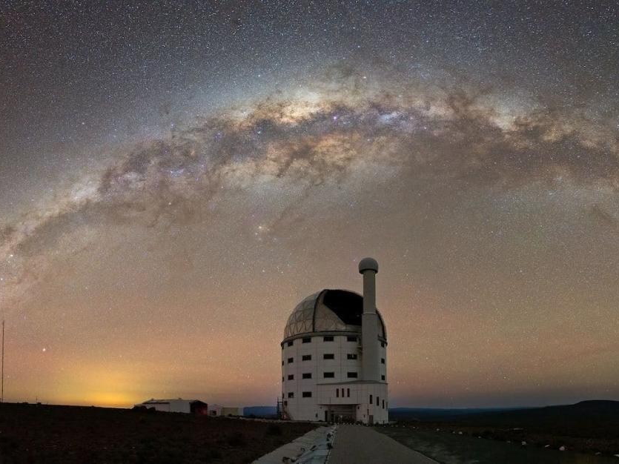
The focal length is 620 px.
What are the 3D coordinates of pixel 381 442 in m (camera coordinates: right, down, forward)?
(4.02, 11.70, 34.22)

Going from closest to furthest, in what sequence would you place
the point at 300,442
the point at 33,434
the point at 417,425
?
the point at 33,434, the point at 300,442, the point at 417,425

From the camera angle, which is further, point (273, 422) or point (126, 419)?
point (273, 422)

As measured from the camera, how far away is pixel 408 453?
1037 inches

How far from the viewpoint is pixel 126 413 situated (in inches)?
1915

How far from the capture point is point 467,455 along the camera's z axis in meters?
26.7

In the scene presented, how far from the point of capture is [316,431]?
4999 centimetres

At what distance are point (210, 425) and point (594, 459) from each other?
27895 mm

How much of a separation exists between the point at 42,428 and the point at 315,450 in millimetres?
14627

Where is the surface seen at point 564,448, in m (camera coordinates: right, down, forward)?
(13.60, 11.54, 32.22)

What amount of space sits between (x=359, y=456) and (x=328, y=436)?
465 inches

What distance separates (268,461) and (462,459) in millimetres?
7868

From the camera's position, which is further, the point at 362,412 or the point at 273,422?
the point at 362,412

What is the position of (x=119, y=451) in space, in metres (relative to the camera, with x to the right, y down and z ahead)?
(-7.10, 8.25, 23.74)

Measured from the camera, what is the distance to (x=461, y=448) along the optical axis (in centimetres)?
3137

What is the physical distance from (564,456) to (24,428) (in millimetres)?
25465

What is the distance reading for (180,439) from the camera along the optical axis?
30750 mm

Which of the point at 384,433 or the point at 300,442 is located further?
the point at 384,433

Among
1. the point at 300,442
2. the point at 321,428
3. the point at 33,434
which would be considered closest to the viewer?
the point at 33,434

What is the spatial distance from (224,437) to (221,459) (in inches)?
427

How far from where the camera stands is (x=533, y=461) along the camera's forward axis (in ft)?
81.7

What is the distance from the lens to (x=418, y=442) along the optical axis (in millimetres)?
36476

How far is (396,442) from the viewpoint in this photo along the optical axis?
3426cm
